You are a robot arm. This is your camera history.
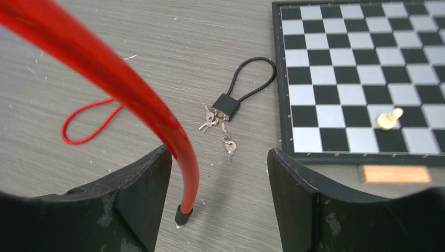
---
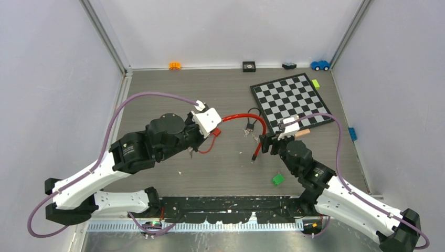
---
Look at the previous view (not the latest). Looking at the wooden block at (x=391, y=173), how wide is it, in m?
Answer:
About 0.021 m
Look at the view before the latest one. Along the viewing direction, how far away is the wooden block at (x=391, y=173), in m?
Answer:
About 0.282 m
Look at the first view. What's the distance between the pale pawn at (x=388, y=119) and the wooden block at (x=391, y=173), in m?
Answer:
About 0.071 m
